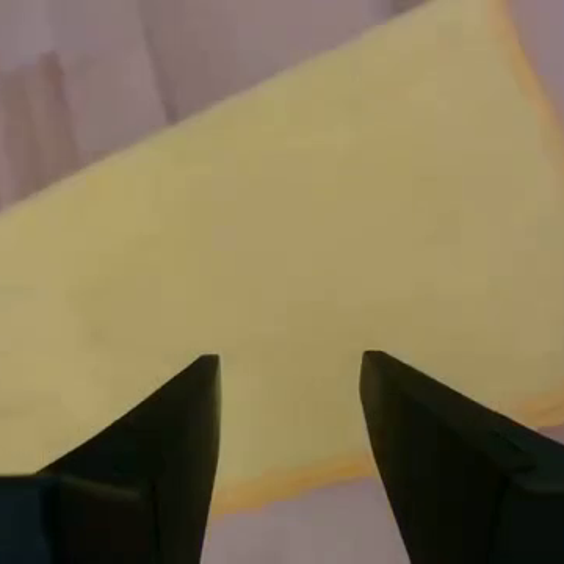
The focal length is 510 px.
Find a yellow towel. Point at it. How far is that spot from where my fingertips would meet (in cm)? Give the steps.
Where the fingertips would meet: pixel (288, 375), depth: about 11.0 cm
Yellow towel: pixel (359, 213), depth: about 17.7 cm
Forward = object depth - fingertip depth = 17.7 - 11.0 = 6.7 cm
Right of the fingertips: about 3.1 cm
Down from the fingertips: about -4.5 cm
Total distance = sqrt(forward^2 + right^2 + down^2) = sqrt(6.7^2 + 3.1^2 + (-4.5)^2) = 8.6 cm
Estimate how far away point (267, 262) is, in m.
0.184
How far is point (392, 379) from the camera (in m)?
0.089
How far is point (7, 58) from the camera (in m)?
0.235
